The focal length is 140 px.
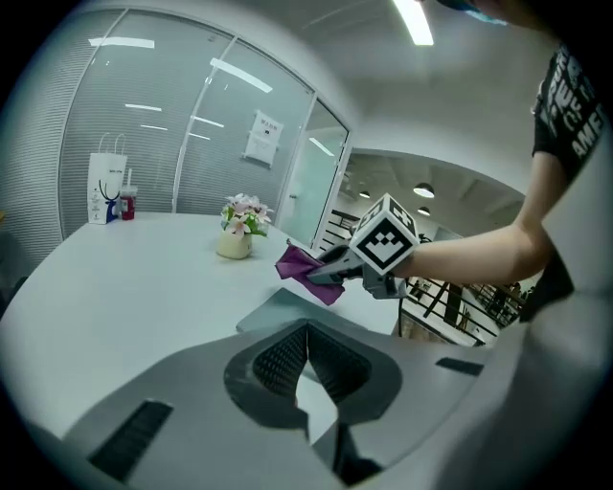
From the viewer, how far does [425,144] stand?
4.603 feet

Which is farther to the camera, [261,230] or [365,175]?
[365,175]

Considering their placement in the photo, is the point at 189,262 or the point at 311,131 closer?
the point at 189,262

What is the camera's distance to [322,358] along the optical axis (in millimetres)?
83

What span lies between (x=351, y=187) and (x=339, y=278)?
4.951m

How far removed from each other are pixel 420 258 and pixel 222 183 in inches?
57.00

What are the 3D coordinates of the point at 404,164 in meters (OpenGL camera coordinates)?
(2.402, 1.984, -2.805)

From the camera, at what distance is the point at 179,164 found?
82.5cm

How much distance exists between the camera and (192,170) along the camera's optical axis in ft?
3.034

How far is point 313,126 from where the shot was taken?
190.3 cm

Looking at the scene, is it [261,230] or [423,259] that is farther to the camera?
[261,230]

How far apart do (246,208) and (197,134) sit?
112.0 cm

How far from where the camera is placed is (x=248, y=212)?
0.371 m

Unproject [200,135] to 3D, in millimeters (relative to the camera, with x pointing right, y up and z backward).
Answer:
(-834, 888, -834)

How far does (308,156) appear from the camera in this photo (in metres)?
2.243

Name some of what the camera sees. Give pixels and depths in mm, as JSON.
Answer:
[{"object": "cloth", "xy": [304, 266], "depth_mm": 269}]

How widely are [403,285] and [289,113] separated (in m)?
1.835

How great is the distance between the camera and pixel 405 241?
0.498ft
